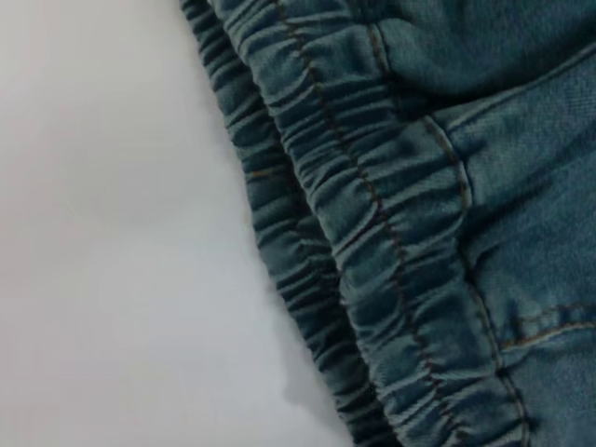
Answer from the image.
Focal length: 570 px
true distance the surface at 66,264 to the gathered waist @ 372,233	11.2 centimetres
the surface at 47,82 or the gathered waist @ 372,233 farther away	the surface at 47,82
Euclidean distance the surface at 432,79 to the surface at 159,406	14.7 centimetres
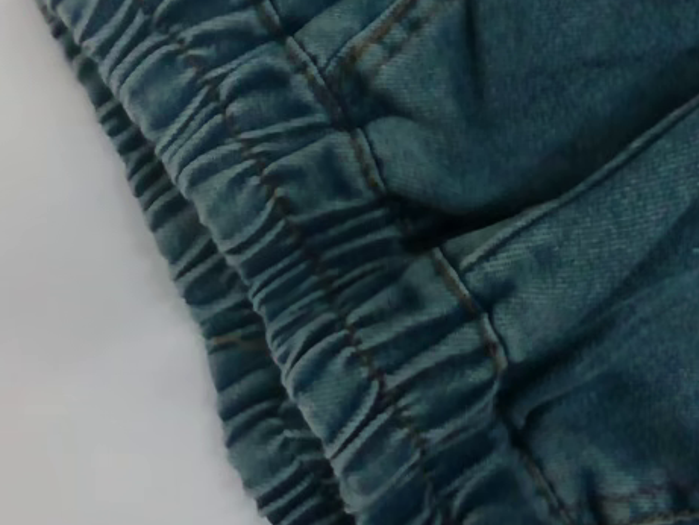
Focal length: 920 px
true distance the surface at 29,401 to the gathered waist @ 308,311	8.0 centimetres
Euclidean distance the surface at 338,35 to the surface at 420,58	2.0 centimetres
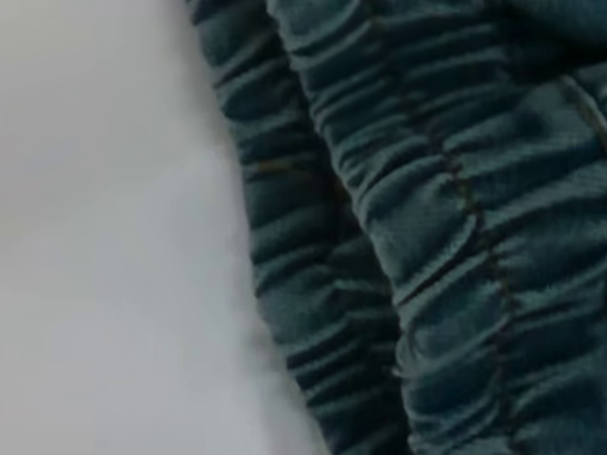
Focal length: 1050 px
true distance the surface at 602,24 to the gathered waist @ 454,226	5.2 centimetres
Euclidean distance the surface at 195,276 to the surface at 519,278	6.6 centimetres
